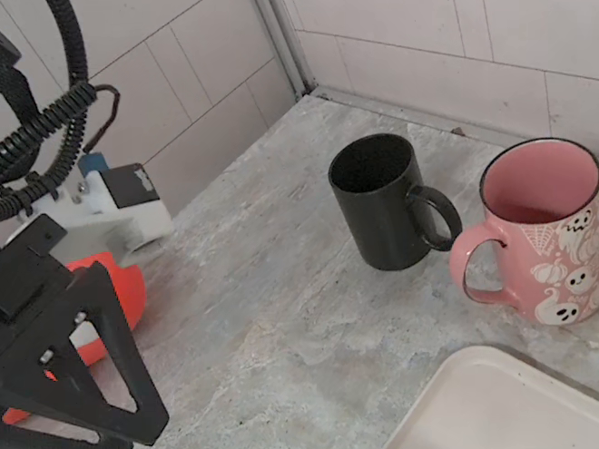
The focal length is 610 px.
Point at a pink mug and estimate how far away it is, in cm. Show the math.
Pixel: (544, 177)
Edges: (516, 309), (575, 143)
Size in pixels = sqrt((575 - 516)**2 + (309 - 143)**2) = 176 px
Real size ~ 13.1 cm
Distance from the camera = focal length * real size / size in pixels = 610 * 13.1 / 176 = 45.4 cm
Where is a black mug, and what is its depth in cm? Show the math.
Pixel: (406, 241)
Edges: (366, 136), (420, 259)
Size in pixels = sqrt((420 - 366)**2 + (259 - 136)**2) = 134 px
Real size ~ 12.2 cm
Distance from the camera = focal length * real size / size in pixels = 610 * 12.2 / 134 = 55.5 cm
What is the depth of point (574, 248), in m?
0.438
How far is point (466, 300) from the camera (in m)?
0.547
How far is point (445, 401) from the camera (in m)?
0.484
